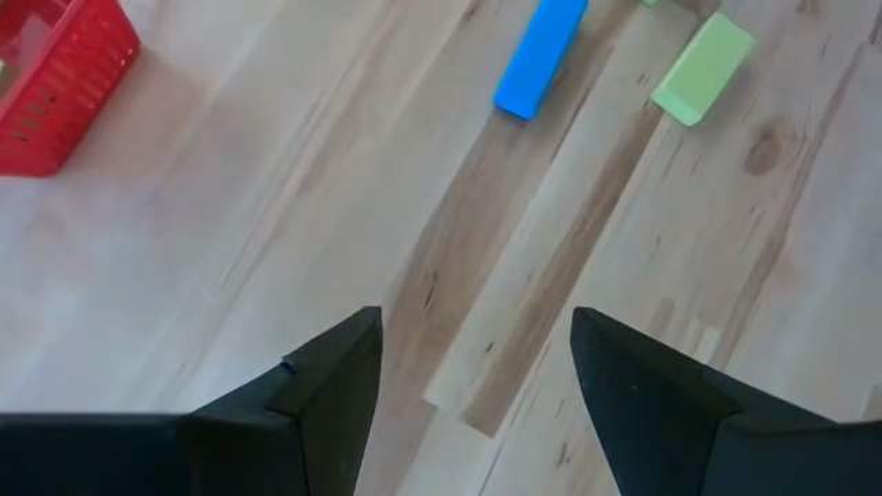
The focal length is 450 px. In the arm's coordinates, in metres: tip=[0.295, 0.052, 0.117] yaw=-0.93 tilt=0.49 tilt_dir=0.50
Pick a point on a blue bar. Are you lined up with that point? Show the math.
Blue bar: at (542, 55)
Spot straight below the gripper: (446, 321)
Gap right in the image ~ 0.052 m
Gap up in the image ~ 0.146 m
Image right, in the arm's axes = (cos(yaw), sin(yaw)) = (cos(-0.93), sin(-0.93)) = (0.598, -0.802)
Image up, in the arm's axes = (-sin(yaw), cos(yaw)) = (0.802, 0.598)
Move = gap right * image right + gap up * image up = 0.052 * (0.598, -0.802) + 0.146 * (0.802, 0.598) = (0.148, 0.046) m
Target = tip + move = (0.295, 0.052) + (0.148, 0.046) = (0.443, 0.098) m
Length of the move = sqrt(0.148**2 + 0.046**2) = 0.155 m
Lined up (within 0.02 m)? 0.155 >= 0.02, so no
